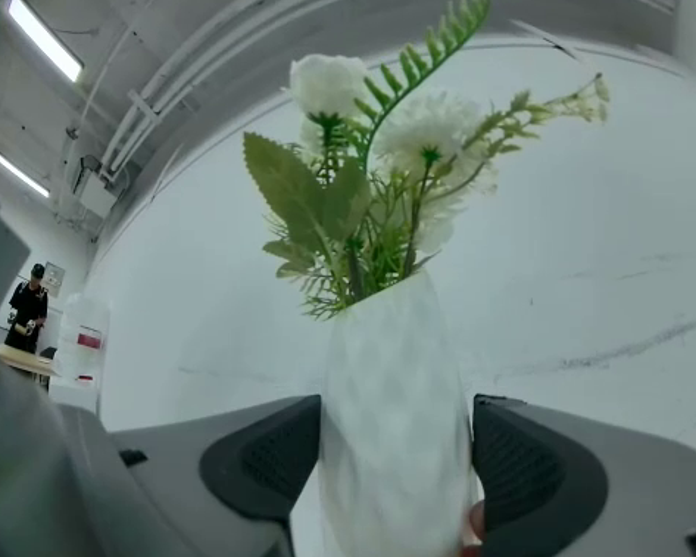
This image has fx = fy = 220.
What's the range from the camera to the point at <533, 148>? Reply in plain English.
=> The camera sees the point at <533, 148> at a depth of 32.8 cm.
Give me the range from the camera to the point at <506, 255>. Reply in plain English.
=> From where the picture was taken, the point at <506, 255> is about 27.7 cm away.
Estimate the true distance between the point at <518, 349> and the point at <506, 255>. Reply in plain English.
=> The real-world distance between the point at <518, 349> and the point at <506, 255> is approximately 14.1 cm.
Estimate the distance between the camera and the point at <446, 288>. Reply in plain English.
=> Measured from the camera, the point at <446, 288> is 30.0 cm away.
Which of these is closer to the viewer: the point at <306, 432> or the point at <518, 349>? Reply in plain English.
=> In the depth comparison of the point at <306, 432> and the point at <518, 349>, the closer one is the point at <306, 432>.
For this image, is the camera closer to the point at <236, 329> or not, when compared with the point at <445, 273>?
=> no
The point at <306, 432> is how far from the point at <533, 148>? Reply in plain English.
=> The distance from the point at <533, 148> to the point at <306, 432> is 57.6 cm.
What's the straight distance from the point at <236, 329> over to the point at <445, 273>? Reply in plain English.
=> The distance from the point at <236, 329> to the point at <445, 273> is 42.7 cm.
